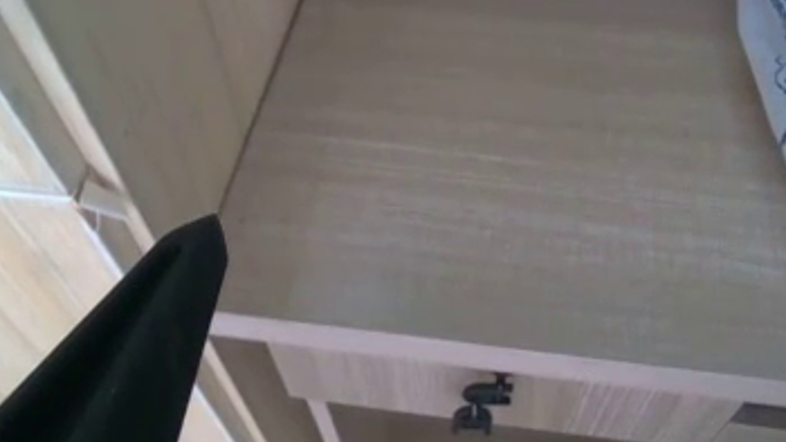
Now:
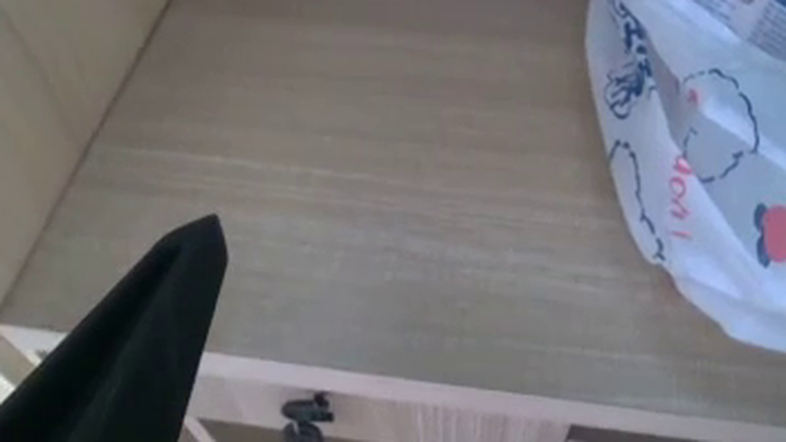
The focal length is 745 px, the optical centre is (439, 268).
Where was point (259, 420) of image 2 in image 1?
[411, 405]
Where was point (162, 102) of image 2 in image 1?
[316, 87]
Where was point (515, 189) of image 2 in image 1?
[682, 174]
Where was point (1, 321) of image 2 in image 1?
hidden
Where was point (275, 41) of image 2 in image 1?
[418, 28]
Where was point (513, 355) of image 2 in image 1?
[708, 337]
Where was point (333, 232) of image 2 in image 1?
[510, 216]
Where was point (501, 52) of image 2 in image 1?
[646, 39]
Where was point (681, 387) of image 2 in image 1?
out of view
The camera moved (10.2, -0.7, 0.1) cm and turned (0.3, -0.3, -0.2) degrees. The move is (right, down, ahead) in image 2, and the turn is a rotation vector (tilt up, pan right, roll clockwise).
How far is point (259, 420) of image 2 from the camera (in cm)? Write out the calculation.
In image 1: (411, 405)
Lens distortion: small
Corrected for the turn = (411, 405) rotated by (-0.3, 0.3, 0.2) degrees = (414, 409)
Disparity in x = 414 − 259 = 155 px
Pixels from centre = 414 − 439 = -25 px
Depth = (focal length × move right − pixels from centre × move ahead) ÷ disparity = (745 × 10.2 − (-25) × 0.1) ÷ 155 = (7599 − (-2.5)) ÷ 155 = 7601.5 ÷ 155 = 49.0 cm
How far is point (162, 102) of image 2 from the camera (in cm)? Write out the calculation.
In image 1: (316, 87)
Lens distortion: small
Corrected for the turn = (316, 87) rotated by (-0.3, 0.3, 0.2) degrees = (321, 91)
Disparity in x = 321 − 162 = 159 px
Pixels from centre = 321 − 439 = -118 px
Depth = (focal length × move right − pixels from centre × move ahead) ÷ disparity = (745 × 10.2 − (-118) × 0.1) ÷ 159 = (7599 − (-11.8)) ÷ 159 = 7610.8 ÷ 159 = 47.9 cm
